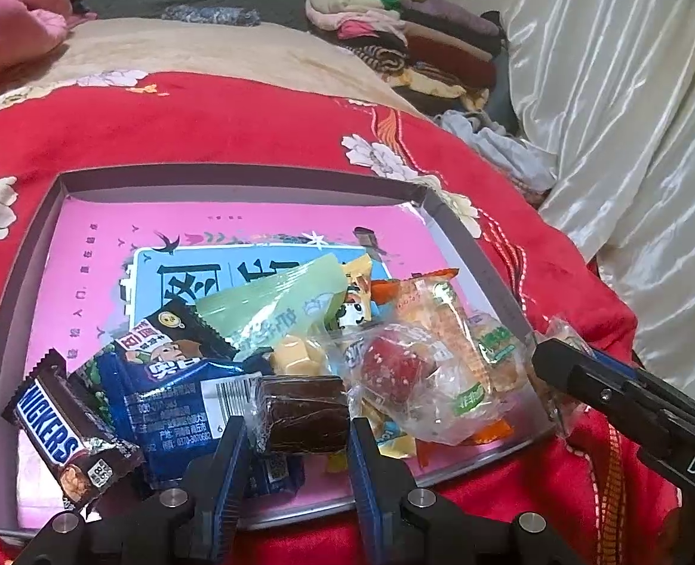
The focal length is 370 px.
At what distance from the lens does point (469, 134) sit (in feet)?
4.541

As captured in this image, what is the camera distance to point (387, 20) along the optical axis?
4.394ft

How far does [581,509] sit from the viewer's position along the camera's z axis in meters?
0.170

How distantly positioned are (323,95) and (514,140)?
116.2cm

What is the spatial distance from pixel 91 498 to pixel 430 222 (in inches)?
11.92

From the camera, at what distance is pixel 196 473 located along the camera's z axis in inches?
3.10

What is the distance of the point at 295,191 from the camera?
0.281 m

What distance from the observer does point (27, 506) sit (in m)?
0.085

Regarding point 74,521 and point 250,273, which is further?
point 250,273

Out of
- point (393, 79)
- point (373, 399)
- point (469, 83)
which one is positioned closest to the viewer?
point (373, 399)

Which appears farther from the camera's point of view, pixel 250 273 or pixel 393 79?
pixel 393 79

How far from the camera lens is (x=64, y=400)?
103mm

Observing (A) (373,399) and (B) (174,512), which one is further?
(A) (373,399)

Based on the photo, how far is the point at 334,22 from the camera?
1340mm

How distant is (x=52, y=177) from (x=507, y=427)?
0.359 metres

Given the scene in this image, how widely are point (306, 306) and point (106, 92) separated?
431mm

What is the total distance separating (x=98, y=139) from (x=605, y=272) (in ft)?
5.535

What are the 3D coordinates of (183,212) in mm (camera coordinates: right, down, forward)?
(-112, -52, 236)

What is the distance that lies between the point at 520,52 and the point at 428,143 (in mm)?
1470

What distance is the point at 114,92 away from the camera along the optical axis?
1.191 ft

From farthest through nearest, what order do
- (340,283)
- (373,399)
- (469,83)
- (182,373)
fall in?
(469,83), (340,283), (373,399), (182,373)

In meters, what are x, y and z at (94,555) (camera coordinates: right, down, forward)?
(-0.052, 0.056, 0.047)

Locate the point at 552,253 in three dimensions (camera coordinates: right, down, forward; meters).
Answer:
(0.229, -0.039, 0.366)
